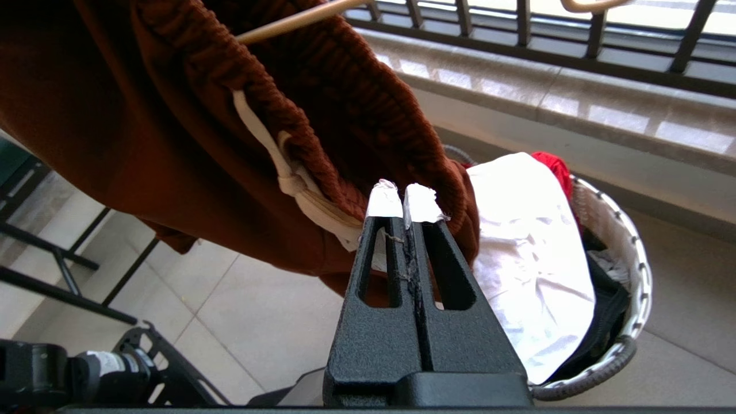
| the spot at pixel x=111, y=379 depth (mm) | 495 |
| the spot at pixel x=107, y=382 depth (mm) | 488 |
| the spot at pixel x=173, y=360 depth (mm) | 562 |
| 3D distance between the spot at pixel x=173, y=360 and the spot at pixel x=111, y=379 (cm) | 8.3 |
